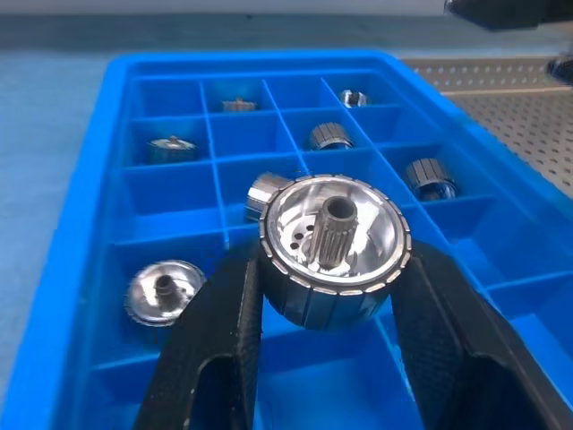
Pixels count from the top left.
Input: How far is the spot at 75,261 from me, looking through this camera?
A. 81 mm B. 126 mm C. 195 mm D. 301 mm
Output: B
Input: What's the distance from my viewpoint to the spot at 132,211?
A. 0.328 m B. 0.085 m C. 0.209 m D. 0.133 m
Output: C
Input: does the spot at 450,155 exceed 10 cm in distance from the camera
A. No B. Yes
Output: B
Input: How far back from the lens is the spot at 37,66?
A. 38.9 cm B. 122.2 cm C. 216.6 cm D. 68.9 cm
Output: A
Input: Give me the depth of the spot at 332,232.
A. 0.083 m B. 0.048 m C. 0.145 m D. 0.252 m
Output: A
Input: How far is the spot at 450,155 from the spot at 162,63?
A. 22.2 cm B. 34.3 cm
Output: A
